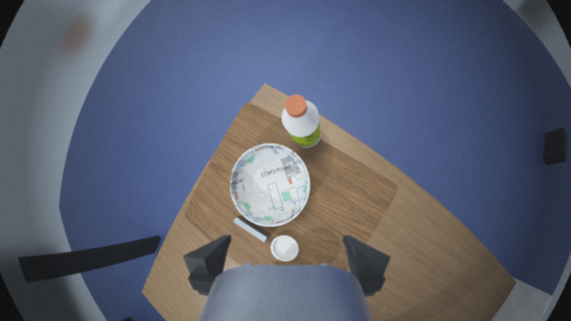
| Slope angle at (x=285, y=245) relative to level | 0 degrees |
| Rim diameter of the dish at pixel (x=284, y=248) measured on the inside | 50 millimeters |
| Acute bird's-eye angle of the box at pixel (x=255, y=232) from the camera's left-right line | 29 degrees |
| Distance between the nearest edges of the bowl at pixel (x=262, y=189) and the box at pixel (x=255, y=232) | 19 millimeters |
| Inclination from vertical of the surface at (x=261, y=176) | 90 degrees |
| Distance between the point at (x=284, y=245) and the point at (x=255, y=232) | 68 millimeters |
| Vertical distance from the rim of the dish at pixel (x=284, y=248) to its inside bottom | 9 millimeters |
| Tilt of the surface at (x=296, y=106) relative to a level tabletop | 0 degrees |
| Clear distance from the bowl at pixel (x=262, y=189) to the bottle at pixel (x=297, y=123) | 20 millimeters |
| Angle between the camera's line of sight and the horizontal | 76 degrees |
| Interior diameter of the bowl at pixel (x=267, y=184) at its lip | 152 millimeters |
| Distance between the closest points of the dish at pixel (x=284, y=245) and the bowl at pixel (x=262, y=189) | 36 millimeters |
